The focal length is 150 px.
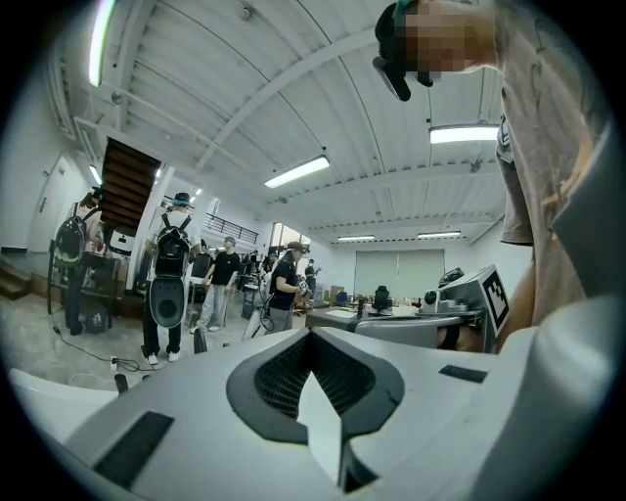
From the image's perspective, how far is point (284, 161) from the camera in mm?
2134

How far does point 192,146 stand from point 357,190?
2.871m

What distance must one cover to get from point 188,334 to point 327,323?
6.628ft

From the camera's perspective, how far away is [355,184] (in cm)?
232.1

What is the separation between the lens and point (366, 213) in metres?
3.456

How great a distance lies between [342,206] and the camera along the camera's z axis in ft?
10.896

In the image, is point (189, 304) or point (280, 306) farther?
point (189, 304)

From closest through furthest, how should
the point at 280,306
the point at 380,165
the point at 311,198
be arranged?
the point at 280,306, the point at 380,165, the point at 311,198

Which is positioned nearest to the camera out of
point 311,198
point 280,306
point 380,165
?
point 280,306

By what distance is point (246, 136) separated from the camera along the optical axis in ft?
5.433

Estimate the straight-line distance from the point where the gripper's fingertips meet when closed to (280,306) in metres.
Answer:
1.536

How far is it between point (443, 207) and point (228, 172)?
4.519 m

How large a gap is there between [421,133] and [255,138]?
213.9 centimetres

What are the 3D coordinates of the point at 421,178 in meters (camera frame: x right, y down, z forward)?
(1.570, -1.038, 1.739)

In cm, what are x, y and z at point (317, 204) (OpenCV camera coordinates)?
(10.8, -105.6, 337.2)

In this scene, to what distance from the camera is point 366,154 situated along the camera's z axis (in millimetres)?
1782

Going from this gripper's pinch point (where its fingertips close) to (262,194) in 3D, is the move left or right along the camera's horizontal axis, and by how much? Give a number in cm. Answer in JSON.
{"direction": "left", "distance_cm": 114.9}

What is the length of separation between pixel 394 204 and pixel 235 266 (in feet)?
10.923

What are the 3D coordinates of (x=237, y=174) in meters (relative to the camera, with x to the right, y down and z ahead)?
(-1.458, -1.457, 2.491)

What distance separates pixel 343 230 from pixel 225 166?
11.173 feet

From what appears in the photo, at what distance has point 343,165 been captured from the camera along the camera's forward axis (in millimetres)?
2077

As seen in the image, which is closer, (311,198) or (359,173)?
(359,173)

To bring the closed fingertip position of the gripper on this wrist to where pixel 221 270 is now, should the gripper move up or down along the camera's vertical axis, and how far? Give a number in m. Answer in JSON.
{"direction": "down", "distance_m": 0.269}

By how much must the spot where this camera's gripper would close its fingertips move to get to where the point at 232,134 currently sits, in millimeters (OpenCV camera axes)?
(-1136, -1676, 1496)

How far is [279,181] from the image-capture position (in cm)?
213.5

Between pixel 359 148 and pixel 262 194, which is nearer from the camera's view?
pixel 359 148

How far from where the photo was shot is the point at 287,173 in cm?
195.0
